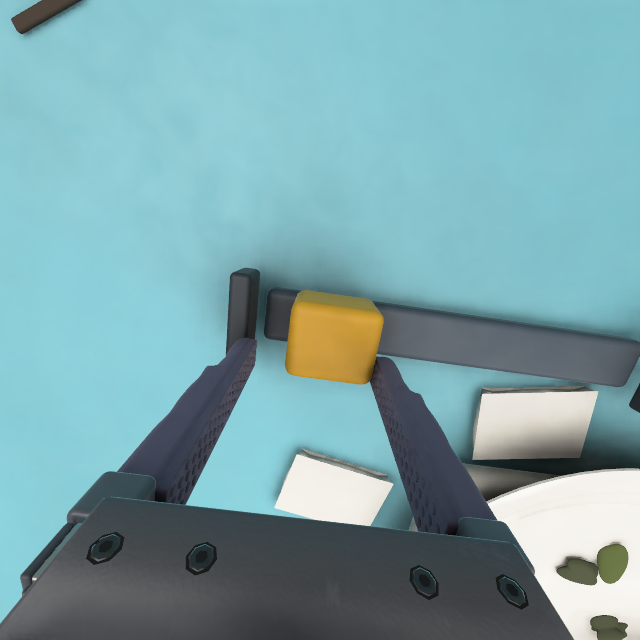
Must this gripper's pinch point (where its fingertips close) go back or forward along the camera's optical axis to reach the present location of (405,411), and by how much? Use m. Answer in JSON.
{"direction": "back", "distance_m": 0.052}

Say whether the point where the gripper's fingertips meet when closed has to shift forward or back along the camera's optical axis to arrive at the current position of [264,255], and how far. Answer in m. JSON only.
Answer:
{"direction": "forward", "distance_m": 0.023}

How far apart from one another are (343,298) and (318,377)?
0.158ft

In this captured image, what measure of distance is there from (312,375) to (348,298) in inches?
1.98

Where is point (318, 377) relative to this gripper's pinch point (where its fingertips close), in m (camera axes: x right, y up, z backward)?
(0.002, -0.008, 0.009)

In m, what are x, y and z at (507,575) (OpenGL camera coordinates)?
(0.033, -0.045, -0.050)

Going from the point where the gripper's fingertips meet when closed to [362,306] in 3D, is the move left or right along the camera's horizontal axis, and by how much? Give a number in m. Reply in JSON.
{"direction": "right", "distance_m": 0.026}

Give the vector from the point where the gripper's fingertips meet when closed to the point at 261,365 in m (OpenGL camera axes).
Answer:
(-0.041, -0.010, -0.046)

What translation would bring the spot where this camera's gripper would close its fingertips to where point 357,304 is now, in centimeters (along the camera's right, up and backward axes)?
(2.4, 3.2, 0.8)

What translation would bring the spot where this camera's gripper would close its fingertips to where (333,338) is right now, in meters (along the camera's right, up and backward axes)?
(0.010, 0.014, 0.017)

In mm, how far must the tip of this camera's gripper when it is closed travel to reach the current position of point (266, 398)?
76

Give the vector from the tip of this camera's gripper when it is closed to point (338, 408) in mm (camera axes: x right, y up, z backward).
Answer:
(18, -45, -56)

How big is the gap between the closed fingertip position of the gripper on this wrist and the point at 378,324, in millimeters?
44

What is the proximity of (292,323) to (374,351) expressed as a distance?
0.046 meters

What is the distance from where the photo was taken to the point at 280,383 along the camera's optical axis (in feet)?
0.711

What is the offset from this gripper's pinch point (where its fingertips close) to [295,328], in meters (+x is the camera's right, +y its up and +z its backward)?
(-0.010, 0.019, 0.018)

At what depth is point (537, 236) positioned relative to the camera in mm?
185

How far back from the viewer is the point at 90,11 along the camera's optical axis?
0.502 feet

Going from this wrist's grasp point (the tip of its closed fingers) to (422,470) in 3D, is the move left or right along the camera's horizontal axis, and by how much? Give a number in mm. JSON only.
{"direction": "right", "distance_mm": 35}

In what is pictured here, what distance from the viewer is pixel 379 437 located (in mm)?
230
